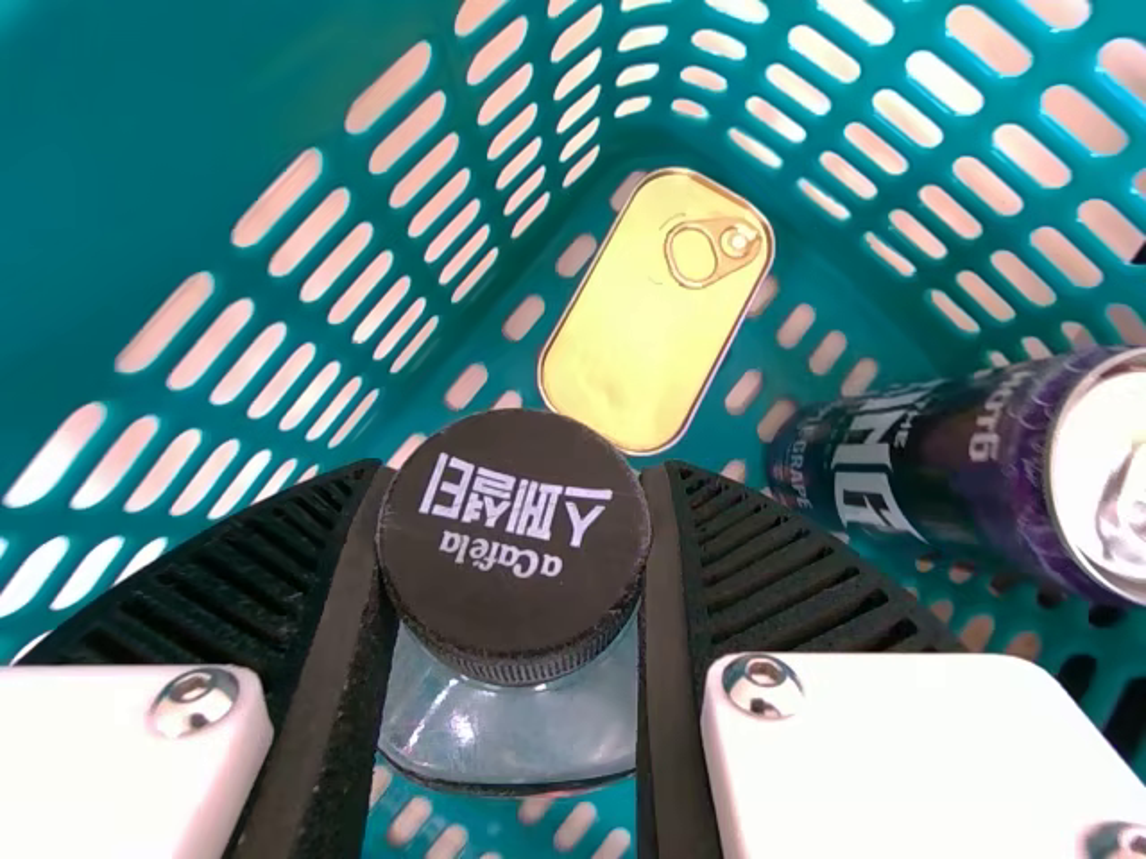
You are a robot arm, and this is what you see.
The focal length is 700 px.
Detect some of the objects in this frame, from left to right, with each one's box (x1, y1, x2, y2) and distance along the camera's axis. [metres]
teal plastic basket: [0, 0, 1146, 857]; 0.146 m
purple soda can: [768, 347, 1146, 605]; 0.147 m

